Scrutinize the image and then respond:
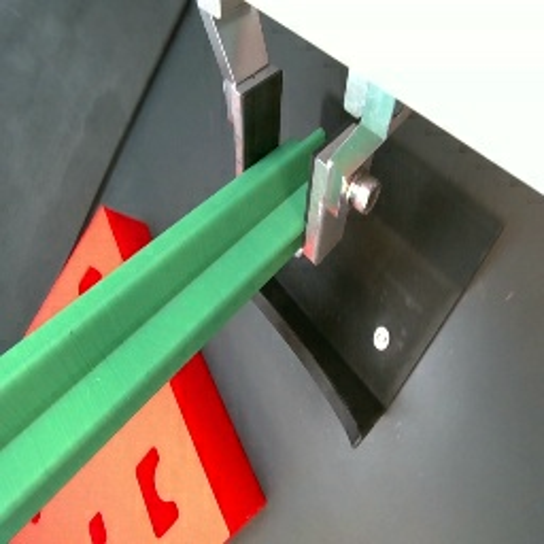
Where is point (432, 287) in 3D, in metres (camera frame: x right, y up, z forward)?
(0.102, -0.006, 0.203)

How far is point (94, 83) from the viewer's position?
1.113 ft

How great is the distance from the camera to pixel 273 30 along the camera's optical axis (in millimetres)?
288

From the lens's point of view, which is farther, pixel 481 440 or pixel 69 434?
pixel 481 440

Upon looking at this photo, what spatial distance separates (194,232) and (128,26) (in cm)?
29.6

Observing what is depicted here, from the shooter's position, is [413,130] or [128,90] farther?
[128,90]

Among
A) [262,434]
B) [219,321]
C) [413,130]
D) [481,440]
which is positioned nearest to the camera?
[219,321]

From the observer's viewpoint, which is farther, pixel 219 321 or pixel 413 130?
pixel 413 130

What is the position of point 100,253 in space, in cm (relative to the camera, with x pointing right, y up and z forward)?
(-14.4, 1.3, 29.0)

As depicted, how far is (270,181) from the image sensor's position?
0.14 metres

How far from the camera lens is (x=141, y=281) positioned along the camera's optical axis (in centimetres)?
10.9

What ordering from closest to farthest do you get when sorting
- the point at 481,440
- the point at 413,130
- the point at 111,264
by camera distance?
the point at 481,440 < the point at 413,130 < the point at 111,264

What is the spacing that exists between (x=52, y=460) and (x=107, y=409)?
0.053 ft

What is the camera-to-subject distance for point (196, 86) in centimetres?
32.5

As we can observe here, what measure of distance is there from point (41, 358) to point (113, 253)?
202 mm

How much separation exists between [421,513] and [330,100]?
0.20 m

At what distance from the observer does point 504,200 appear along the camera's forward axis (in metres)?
0.20

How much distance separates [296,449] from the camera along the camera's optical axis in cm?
24.1

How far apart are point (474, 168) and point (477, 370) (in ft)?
0.30

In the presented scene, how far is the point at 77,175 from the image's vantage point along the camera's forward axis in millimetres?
362

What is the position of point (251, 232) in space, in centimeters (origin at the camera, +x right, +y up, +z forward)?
(-0.6, 1.3, 13.8)

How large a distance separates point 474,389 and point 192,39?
13.12 inches

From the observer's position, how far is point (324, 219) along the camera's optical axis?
0.13m
